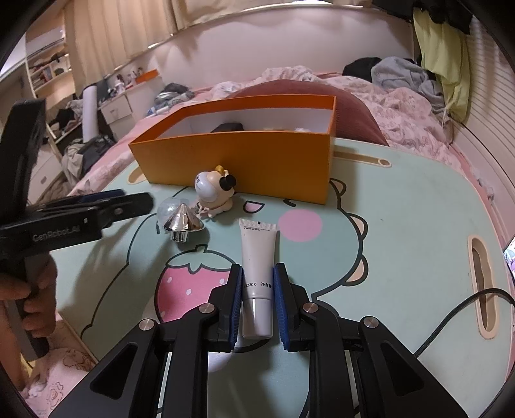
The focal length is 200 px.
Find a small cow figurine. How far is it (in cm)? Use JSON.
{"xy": [214, 193], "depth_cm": 15.7}
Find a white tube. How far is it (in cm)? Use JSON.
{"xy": [259, 273], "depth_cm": 11.2}
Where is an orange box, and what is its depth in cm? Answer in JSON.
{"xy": [238, 161], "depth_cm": 16.7}
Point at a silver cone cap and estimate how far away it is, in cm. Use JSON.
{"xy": [182, 219], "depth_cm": 15.4}
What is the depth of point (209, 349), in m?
0.063
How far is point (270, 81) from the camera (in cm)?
31.0
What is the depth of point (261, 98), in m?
0.231
